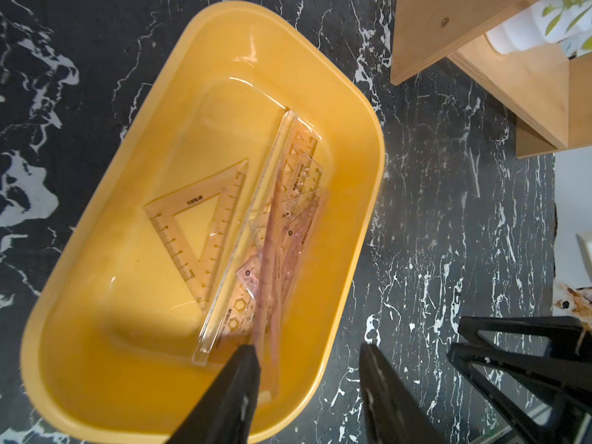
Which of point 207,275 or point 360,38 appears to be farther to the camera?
point 360,38

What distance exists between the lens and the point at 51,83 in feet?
0.536

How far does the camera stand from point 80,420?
119mm

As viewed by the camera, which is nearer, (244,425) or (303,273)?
(244,425)

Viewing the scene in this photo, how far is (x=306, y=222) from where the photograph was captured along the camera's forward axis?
237mm

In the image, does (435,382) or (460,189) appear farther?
(460,189)

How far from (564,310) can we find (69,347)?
0.865 meters

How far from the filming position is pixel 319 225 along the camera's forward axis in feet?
0.783

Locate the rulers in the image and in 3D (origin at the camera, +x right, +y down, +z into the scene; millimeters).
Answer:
(290,216), at (-4, -5, 230)

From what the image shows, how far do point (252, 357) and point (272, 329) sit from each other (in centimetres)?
14.3

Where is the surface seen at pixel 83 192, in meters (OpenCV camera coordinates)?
(-0.139, -0.018, 0.170)

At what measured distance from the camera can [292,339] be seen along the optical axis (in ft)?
0.684

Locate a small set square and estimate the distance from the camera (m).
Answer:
(228, 216), 0.207 m

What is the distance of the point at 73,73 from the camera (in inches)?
6.60

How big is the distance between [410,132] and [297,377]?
0.295 m

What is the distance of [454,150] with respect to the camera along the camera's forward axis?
0.363 m

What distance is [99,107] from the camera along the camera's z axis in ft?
0.570

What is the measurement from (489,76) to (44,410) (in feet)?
1.400

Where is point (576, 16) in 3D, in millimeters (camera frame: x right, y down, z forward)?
(199, -136, 161)
